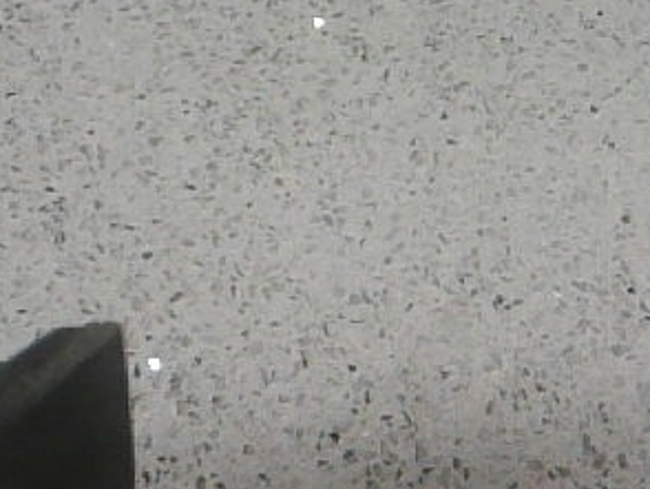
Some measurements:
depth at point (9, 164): 28.6 centimetres
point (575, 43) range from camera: 29.5 centimetres
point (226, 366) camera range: 26.3 centimetres
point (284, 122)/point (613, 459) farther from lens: Point (284, 122)
